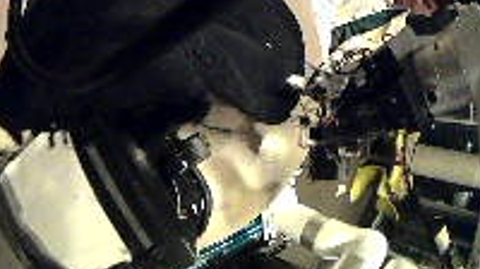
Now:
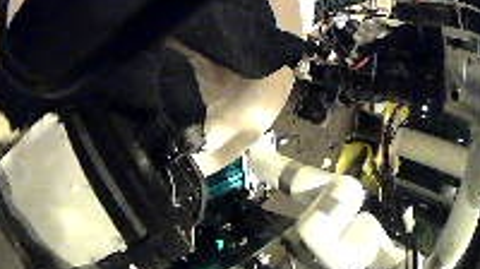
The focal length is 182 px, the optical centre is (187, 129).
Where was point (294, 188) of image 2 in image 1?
[316, 244]
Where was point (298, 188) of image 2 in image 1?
[321, 244]
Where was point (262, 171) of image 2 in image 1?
[283, 227]
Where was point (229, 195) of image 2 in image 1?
[247, 248]
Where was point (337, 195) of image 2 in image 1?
[361, 254]
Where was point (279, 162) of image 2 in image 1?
[301, 219]
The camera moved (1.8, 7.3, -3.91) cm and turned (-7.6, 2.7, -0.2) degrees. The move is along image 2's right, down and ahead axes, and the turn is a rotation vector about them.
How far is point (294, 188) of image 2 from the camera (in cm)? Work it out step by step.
Match in image 1: (316, 244)
Lens distortion: too large to triangulate
Estimated depth ≈ 38.7 cm
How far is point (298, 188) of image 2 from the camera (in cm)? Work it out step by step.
Match in image 1: (321, 244)
Lens distortion: too large to triangulate
Estimated depth ≈ 37.5 cm
